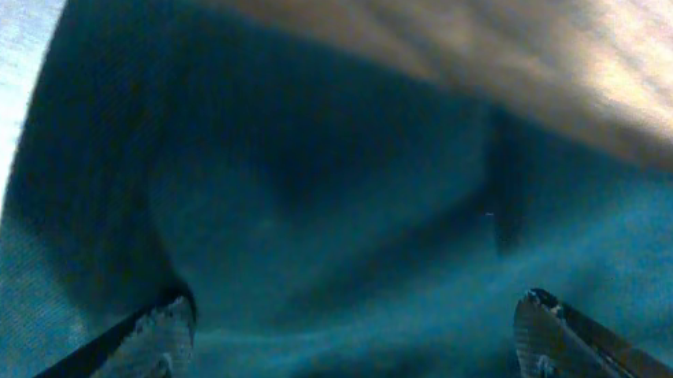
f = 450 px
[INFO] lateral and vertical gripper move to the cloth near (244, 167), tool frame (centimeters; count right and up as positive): (-2.7, 2.1)
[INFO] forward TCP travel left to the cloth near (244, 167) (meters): 0.027
